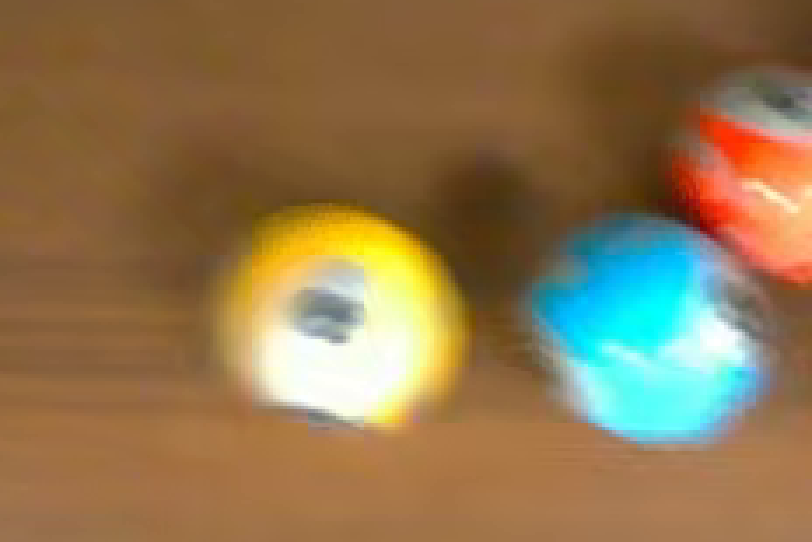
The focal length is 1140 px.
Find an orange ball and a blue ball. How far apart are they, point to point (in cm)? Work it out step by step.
Orange ball: at (792, 173), depth: about 31.1 cm
Blue ball: at (652, 330), depth: about 29.3 cm
Gap across the image: about 5.8 cm
Depth gap = 31.1 - 29.3 = 1.8 cm
Total distance = sqrt(gap across the image^2 + depth gap^2) = sqrt(5.8^2 + 1.8^2) = 6.1 cm
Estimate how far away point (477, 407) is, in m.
0.339
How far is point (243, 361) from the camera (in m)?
0.337
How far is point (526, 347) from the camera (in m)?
0.345
